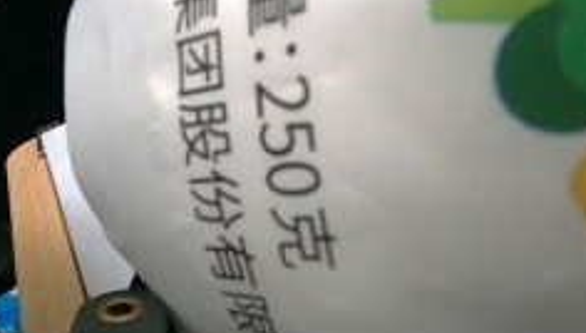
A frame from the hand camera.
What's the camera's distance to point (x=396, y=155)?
About 53 mm
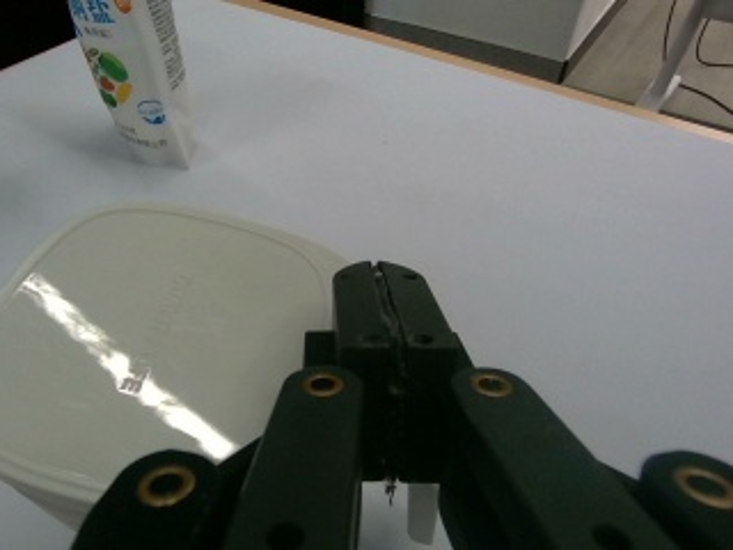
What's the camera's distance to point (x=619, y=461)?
About 213 mm
